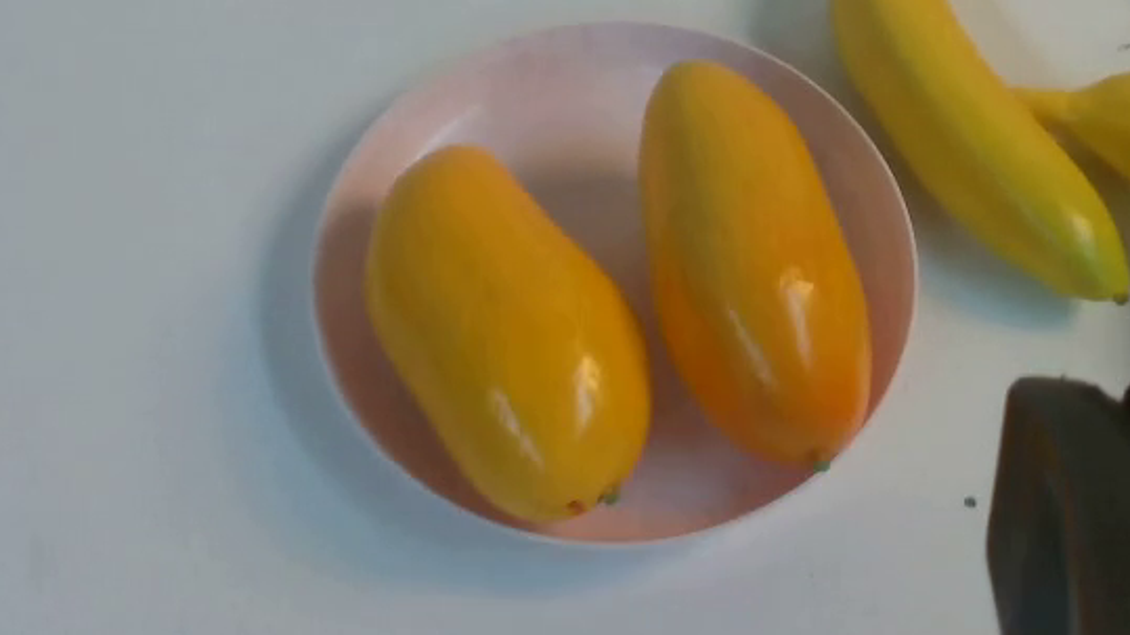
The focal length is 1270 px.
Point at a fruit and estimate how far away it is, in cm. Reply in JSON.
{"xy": [514, 340], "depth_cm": 33.4}
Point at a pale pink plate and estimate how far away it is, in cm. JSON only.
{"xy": [552, 99], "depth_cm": 43.7}
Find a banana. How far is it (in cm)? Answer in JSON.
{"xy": [952, 118], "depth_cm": 39.5}
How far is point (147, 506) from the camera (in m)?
0.37
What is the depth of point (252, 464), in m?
0.38
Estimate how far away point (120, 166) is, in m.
0.43
